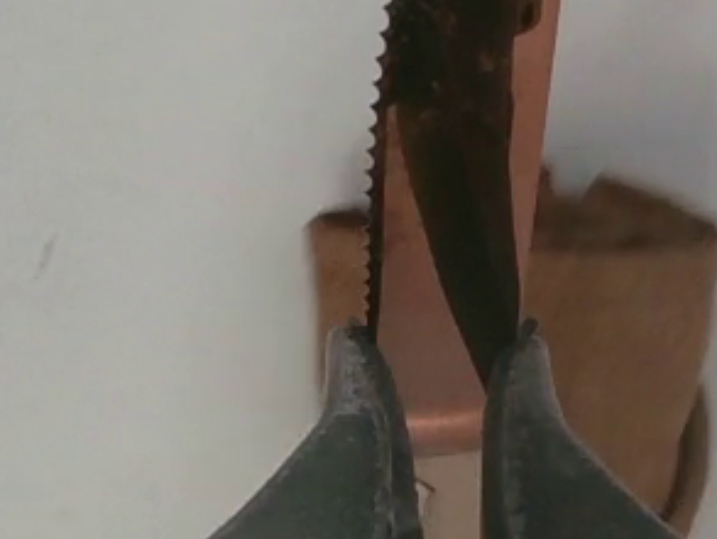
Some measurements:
Compute the depth of point (148, 101) in camera coordinates.
[A] 55cm
[B] 28cm
[C] 14cm
[D] 7cm
[B] 28cm
What's the depth to point (69, 113)?
[A] 56cm
[B] 28cm
[B] 28cm
Judging from the image, how far is point (69, 113) from point (155, 349)?
[A] 21cm
[B] 12cm
[C] 37cm
[D] 6cm
[D] 6cm
Point (277, 77) closer than 53cm to the lens?
[A] No
[B] Yes
[B] Yes
